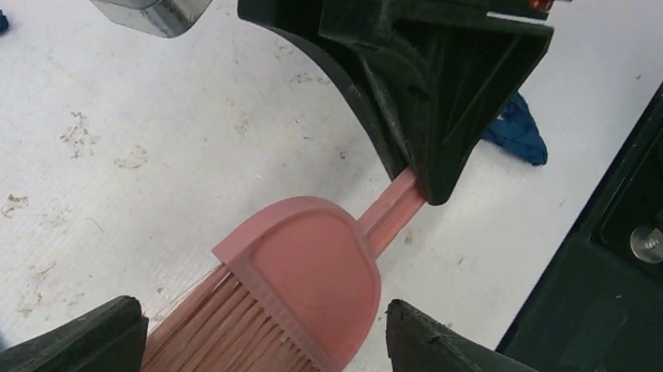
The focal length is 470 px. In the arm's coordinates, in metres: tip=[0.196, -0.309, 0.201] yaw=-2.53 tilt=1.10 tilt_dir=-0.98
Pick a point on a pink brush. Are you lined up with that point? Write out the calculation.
Pink brush: pixel (297, 281)
Going straight down, the gripper lands at: (261, 312)
Gap right in the image ≈ 0.014 m
Gap up in the image ≈ 0.012 m
Image right, in the arm's axes = (cos(yaw), sin(yaw)) = (cos(-2.53), sin(-2.53)) = (-0.819, -0.574)
Image up, in the arm's axes = (-sin(yaw), cos(yaw)) = (0.574, -0.819)
Move = gap right × image right + gap up × image up = 0.014 × (-0.819, -0.574) + 0.012 × (0.574, -0.819) = (-0.005, -0.018) m
New position = tip + move = (0.196, -0.309) + (-0.005, -0.018) = (0.191, -0.327) m
Length of the move = √((-0.005)² + (-0.018)²) = 0.019 m
Lined up (within 0.02 m)? 0.019 < 0.02, so yes
